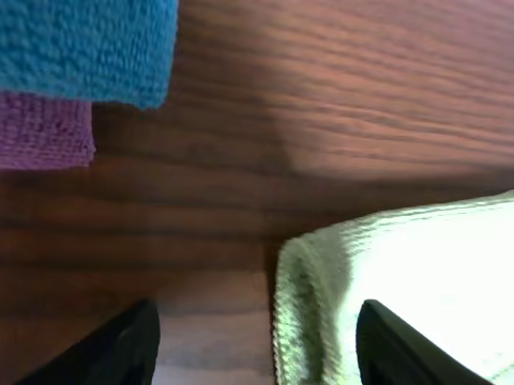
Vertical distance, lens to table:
10.5 cm
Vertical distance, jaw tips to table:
2.1 cm
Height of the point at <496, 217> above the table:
2.5 cm
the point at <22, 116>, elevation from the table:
3.0 cm
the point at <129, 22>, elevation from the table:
4.5 cm
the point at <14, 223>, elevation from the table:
0.0 cm
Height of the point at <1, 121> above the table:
3.1 cm
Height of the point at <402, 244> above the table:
2.2 cm
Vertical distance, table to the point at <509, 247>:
2.3 cm
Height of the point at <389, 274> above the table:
2.0 cm
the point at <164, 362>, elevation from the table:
0.0 cm
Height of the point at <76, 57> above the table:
4.5 cm
